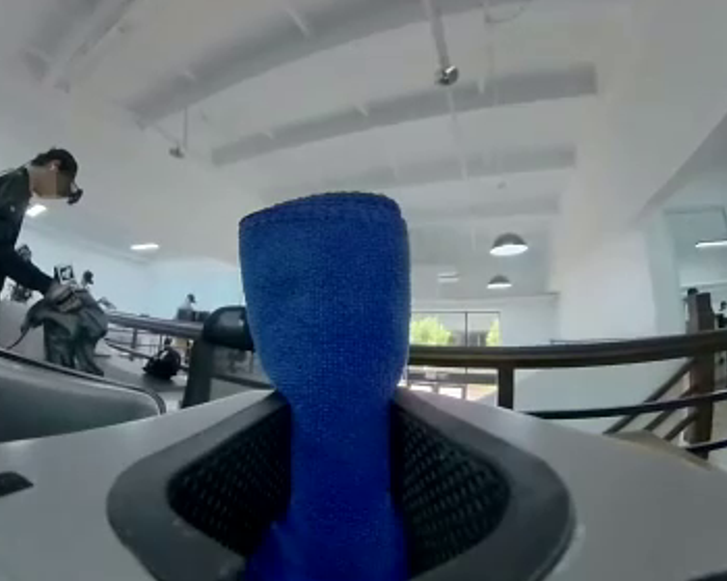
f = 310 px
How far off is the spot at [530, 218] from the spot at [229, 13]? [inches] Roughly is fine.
Approx. 220 inches.
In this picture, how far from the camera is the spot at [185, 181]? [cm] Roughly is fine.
Approx. 436 centimetres.
